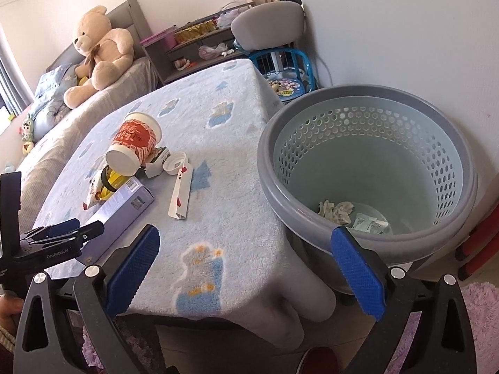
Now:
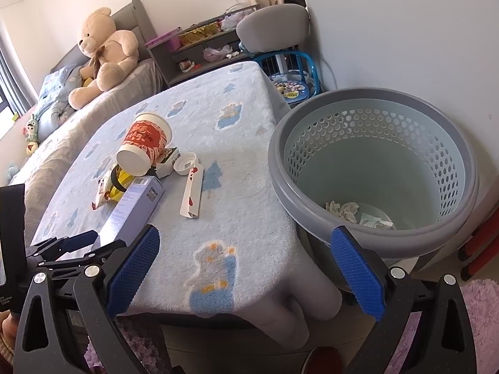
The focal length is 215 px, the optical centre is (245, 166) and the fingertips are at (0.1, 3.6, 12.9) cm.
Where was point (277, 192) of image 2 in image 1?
[265, 193]
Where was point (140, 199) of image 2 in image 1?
[129, 200]
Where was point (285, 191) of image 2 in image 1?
[273, 193]
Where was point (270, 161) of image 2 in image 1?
[259, 161]
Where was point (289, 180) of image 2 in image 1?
[278, 181]
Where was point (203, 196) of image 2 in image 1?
[192, 197]
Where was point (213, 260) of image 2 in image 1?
[200, 262]
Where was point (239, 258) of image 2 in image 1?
[226, 261]
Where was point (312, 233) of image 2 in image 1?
[300, 236]
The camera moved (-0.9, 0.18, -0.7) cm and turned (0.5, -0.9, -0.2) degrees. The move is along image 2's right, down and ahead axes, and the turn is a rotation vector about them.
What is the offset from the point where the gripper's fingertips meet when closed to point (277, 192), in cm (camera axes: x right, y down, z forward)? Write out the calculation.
Match in image 1: (265, 193)
Lens distortion: small
Without the rotation = (265, 193) rotated by (-0.5, 0.9, 0.2) degrees = (268, 195)
Parallax in x = 268 − 277 = -9 px, too small to triangulate
Depth by eye ≈ 20.9 cm
Right of the camera = (x − centre x) × depth ÷ focal length = (277 − 245) × 20.9 ÷ 215 = 3.1 cm
Down from the camera = (y − centre y) × depth ÷ focal length = (192 − 166) × 20.9 ÷ 215 = 2.5 cm
From the fingertips = (right, down, depth) − fingertips = (3.1, 2.5, 20.9) − (0.1, 3.6, 12.9) = (3.0, -1.1, 8.0) cm
Between the fingers? no
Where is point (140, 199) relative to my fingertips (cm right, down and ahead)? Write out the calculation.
Match in image 1: (129, 200)
Lens distortion: too large to triangulate
Depth by eye ≈ 25.9 cm
Right of the camera ≈ -13.9 cm
Down from the camera ≈ 4.4 cm
From the fingertips = (right, down, depth) − fingertips = (-13.9, 4.4, 25.9) − (0.1, 3.6, 12.9) = (-14.0, 0.8, 13.0) cm
Between the fingers? no
